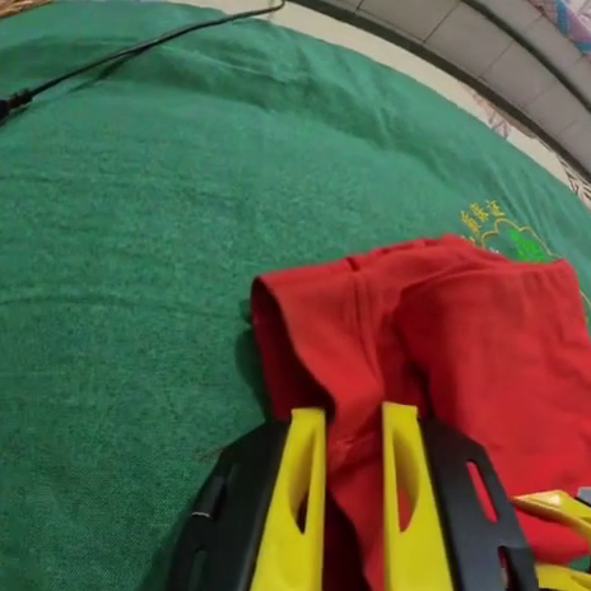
Query: Could you estimate how far the spot at <301, 172> is from the camera?
a. 0.288 m b. 0.595 m c. 1.230 m
Result: a
Query: So how far away from us is the spot at <164, 168> in this picture?
a. 0.111 m b. 1.161 m c. 0.243 m d. 0.531 m
Result: c
Query: Say how far the spot at <173, 204> is from the spot at <161, 144>.
a. 0.032 m b. 0.065 m
Result: b
Query: Compute the depth of the spot at <237, 348> in camera coordinates.
a. 0.192 m b. 0.119 m
Result: a
Query: what is distance of the spot at <173, 204> to the camera
a. 0.228 m b. 0.141 m c. 0.087 m
Result: a
Query: Report the depth value at the spot at <161, 144>.
a. 0.120 m b. 0.256 m
Result: b
Query: I'd like the distance from the camera to the spot at <223, 297>.
a. 0.104 m b. 0.205 m
Result: b
